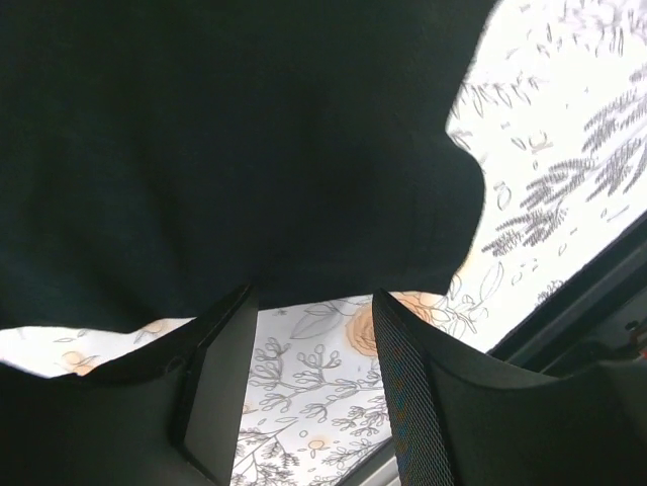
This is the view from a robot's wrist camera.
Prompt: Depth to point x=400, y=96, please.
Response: 4.9 in.

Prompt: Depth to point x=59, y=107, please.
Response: 4.6 in.

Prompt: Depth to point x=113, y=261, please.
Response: 5.8 in.

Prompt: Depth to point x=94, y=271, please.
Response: 5.8 in.

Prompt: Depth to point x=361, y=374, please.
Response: 7.8 in.

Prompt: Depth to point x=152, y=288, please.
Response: 6.1 in.

